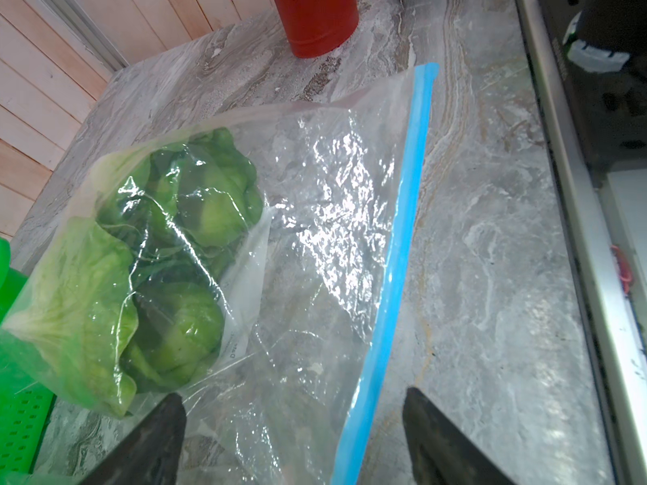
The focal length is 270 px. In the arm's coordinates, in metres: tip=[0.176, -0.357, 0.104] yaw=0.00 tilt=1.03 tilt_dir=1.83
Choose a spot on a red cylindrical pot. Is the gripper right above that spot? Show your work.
Red cylindrical pot: pixel (316, 25)
Spot straight below the gripper: (351, 404)
Gap right in the image ≈ 0.007 m, after correcting for the viewing angle (in raw pixels, the point is left of the landing spot)
Gap up in the image ≈ 0.353 m
Image right, in the arm's axes = (cos(yaw), sin(yaw)) = (cos(0.00), sin(0.00)) = (1.000, 0.000)
Image up, in the arm's axes = (-sin(yaw), cos(yaw)) = (0.000, 1.000)
Move = gap right × image right + gap up × image up = 0.007 × (1.000, 0.000) + 0.353 × (0.000, 1.000) = (0.007, 0.353) m
Goal = tip + move = (0.176, -0.357) + (0.007, 0.353) = (0.183, -0.004) m
Distance to move = √(0.007² + 0.353²) = 0.353 m
Lined up (within 0.02 m)? 0.353 ≥ 0.02, so no
